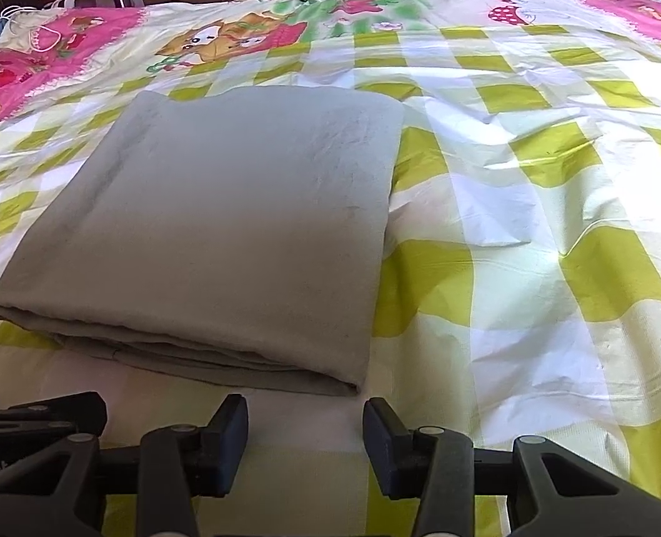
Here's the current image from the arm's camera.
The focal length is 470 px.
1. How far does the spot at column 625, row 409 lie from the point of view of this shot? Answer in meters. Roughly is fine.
The depth is 0.15 meters.
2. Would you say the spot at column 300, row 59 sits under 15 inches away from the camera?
No.
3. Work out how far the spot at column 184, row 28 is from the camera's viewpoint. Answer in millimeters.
I'd say 904 millimeters.
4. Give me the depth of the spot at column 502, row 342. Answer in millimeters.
Depth: 191 millimeters.
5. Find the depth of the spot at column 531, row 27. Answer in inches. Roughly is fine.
Close to 21 inches.
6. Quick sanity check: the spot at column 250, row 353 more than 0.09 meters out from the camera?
Yes.
